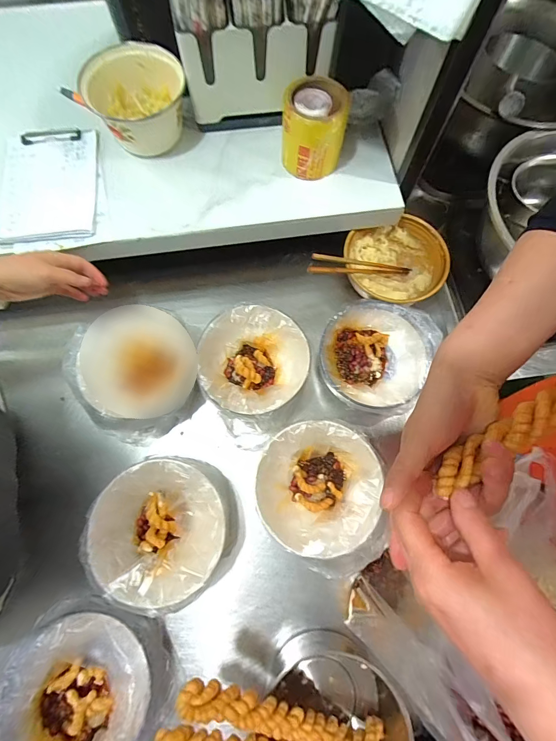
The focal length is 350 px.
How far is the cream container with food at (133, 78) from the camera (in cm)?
59.9
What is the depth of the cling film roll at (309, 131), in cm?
56.6
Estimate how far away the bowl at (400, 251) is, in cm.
63.5
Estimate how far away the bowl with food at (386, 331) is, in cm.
58.3
